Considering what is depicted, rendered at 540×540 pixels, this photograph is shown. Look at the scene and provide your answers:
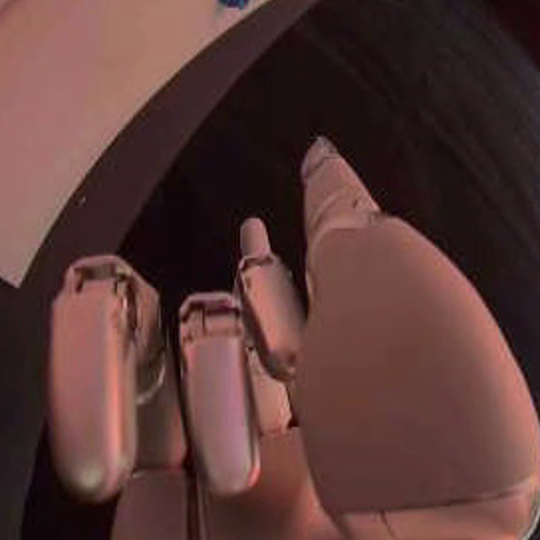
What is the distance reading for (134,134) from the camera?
20.7 centimetres

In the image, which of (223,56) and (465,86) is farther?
(465,86)

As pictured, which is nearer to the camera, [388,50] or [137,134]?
[137,134]

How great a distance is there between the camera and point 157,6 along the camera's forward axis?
13.8 centimetres

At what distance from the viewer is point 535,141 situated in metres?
0.973

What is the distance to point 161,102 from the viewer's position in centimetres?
22.0

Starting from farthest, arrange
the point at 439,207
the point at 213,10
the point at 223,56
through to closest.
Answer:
1. the point at 439,207
2. the point at 223,56
3. the point at 213,10

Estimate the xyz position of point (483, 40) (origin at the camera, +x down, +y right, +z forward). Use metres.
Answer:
(-1.281, 1.353, 1.138)

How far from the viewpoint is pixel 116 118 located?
0.545 feet

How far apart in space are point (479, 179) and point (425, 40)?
0.644m

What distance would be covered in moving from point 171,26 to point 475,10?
246.0 cm

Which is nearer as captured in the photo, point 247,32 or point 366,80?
point 247,32

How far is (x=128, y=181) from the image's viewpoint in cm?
23.2

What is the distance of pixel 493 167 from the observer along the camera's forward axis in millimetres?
813

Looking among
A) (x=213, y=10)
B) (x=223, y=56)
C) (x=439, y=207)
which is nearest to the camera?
(x=213, y=10)

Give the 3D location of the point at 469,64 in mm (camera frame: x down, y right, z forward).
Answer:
(-916, 1020, 992)

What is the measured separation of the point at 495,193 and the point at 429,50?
0.633m

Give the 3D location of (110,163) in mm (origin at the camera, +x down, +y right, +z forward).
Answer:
(-66, -132, 194)

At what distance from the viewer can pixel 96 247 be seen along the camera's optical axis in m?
0.225

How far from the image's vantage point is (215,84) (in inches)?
11.41

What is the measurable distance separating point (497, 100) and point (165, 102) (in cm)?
162.1

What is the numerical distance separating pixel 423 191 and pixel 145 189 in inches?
29.69

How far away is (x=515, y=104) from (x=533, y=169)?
1.376 feet
